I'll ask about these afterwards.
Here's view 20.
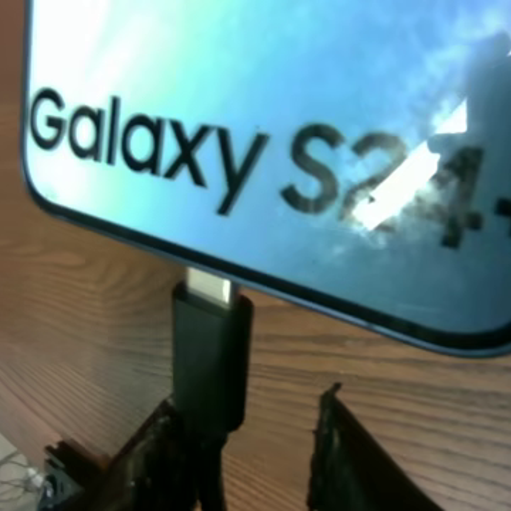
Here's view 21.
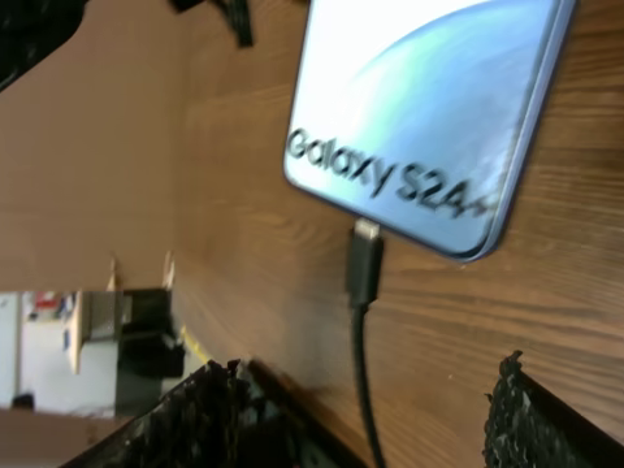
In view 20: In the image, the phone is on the right.
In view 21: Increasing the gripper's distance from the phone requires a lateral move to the left.
